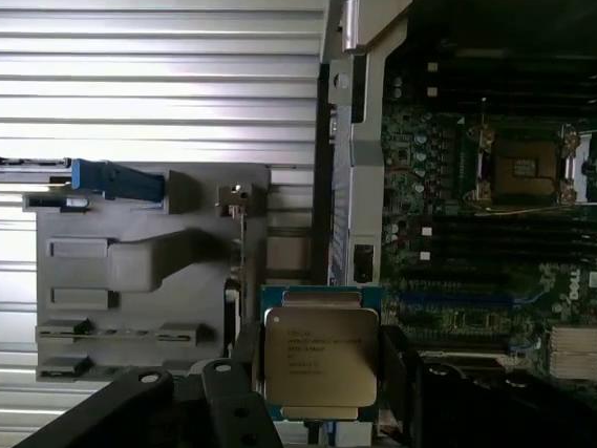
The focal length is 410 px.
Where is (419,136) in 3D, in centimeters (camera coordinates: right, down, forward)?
(10.3, -7.4, 35.4)

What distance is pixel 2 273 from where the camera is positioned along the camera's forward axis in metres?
0.386

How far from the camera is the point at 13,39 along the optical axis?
1.232 ft

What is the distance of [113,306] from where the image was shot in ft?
1.247

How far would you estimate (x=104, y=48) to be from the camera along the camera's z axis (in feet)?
1.231

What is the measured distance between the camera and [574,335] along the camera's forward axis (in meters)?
0.360

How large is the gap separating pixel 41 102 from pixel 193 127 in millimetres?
148

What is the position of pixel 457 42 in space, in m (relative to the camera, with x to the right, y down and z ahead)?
(0.129, -0.147, 0.333)

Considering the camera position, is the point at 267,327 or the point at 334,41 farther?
the point at 334,41

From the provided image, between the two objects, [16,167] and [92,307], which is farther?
[92,307]

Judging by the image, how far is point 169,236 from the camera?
311 mm

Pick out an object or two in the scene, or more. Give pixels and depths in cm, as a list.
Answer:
- socket [527,167]: 35.7 cm
- cpu [321,358]: 14.0 cm

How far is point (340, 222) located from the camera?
0.257 m

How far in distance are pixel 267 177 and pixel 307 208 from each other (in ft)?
0.153

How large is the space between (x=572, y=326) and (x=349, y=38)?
1.040ft

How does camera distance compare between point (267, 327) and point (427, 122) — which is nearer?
point (267, 327)

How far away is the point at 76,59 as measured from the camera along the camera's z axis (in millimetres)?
376

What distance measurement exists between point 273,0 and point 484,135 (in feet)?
0.731
